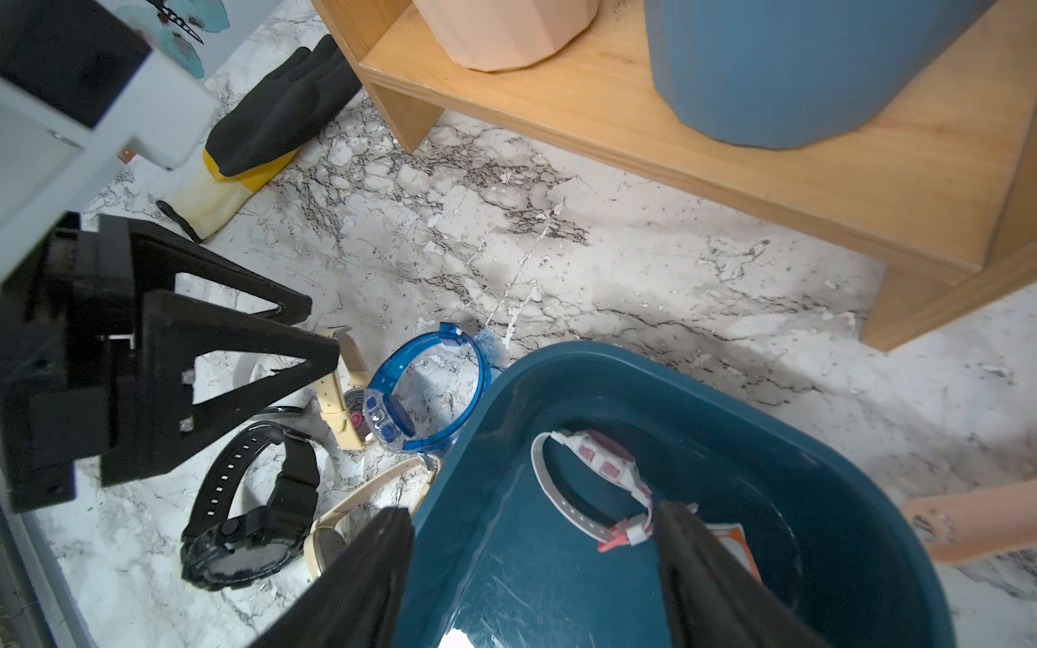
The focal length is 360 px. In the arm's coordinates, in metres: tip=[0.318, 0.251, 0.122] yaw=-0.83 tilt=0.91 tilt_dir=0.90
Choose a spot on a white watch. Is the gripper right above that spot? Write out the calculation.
White watch: at (603, 455)
Going straight down, the gripper lands at: (562, 515)
Error right in the image: about 0.022 m
Error up in the image: about 0.026 m
Image right, in the arm's axes = (cos(yaw), sin(yaw)) = (cos(-0.83), sin(-0.83)) = (0.675, -0.738)
Image up, in the arm's axes = (-sin(yaw), cos(yaw)) = (0.738, 0.675)
Move = error right * image right + error up * image up = 0.022 * (0.675, -0.738) + 0.026 * (0.738, 0.675) = (0.034, 0.001) m
Target = tip + move = (0.318, 0.251) + (0.034, 0.001) = (0.352, 0.252) m
Distance to move = sqrt(0.034^2 + 0.001^2) = 0.034 m
Lined up (within 0.02 m)? 0.034 >= 0.02, so no
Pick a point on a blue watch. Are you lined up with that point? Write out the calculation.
Blue watch: at (386, 417)
Going straight down, the gripper lands at: (562, 515)
Error right in the image: about -0.096 m
Error up in the image: about 0.046 m
Image right, in the arm's axes = (cos(yaw), sin(yaw)) = (cos(-0.83), sin(-0.83)) = (0.675, -0.738)
Image up, in the arm's axes = (-sin(yaw), cos(yaw)) = (0.738, 0.675)
Move = error right * image right + error up * image up = -0.096 * (0.675, -0.738) + 0.046 * (0.738, 0.675) = (-0.031, 0.102) m
Target = tip + move = (0.318, 0.251) + (-0.031, 0.102) = (0.287, 0.353) m
Distance to move = sqrt((-0.031)^2 + 0.102^2) = 0.107 m
Lined up (within 0.02 m)? 0.107 >= 0.02, so no
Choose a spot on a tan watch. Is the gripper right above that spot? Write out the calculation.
Tan watch: at (325, 543)
Going straight down, the gripper lands at: (562, 515)
Error right in the image: about -0.130 m
Error up in the image: about -0.014 m
Image right, in the arm's axes = (cos(yaw), sin(yaw)) = (cos(-0.83), sin(-0.83)) = (0.675, -0.738)
Image up, in the arm's axes = (-sin(yaw), cos(yaw)) = (0.738, 0.675)
Move = error right * image right + error up * image up = -0.130 * (0.675, -0.738) + (-0.014) * (0.738, 0.675) = (-0.098, 0.086) m
Target = tip + move = (0.318, 0.251) + (-0.098, 0.086) = (0.220, 0.337) m
Distance to move = sqrt((-0.098)^2 + 0.086^2) = 0.130 m
Lined up (within 0.02 m)? 0.130 >= 0.02, so no
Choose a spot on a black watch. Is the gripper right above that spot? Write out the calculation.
Black watch: at (232, 552)
Going straight down, the gripper lands at: (562, 515)
Error right in the image: about -0.166 m
Error up in the image: about -0.017 m
Image right, in the arm's axes = (cos(yaw), sin(yaw)) = (cos(-0.83), sin(-0.83)) = (0.675, -0.738)
Image up, in the arm's axes = (-sin(yaw), cos(yaw)) = (0.738, 0.675)
Move = error right * image right + error up * image up = -0.166 * (0.675, -0.738) + (-0.017) * (0.738, 0.675) = (-0.125, 0.111) m
Target = tip + move = (0.318, 0.251) + (-0.125, 0.111) = (0.193, 0.362) m
Distance to move = sqrt((-0.125)^2 + 0.111^2) = 0.167 m
Lined up (within 0.02 m)? 0.167 >= 0.02, so no
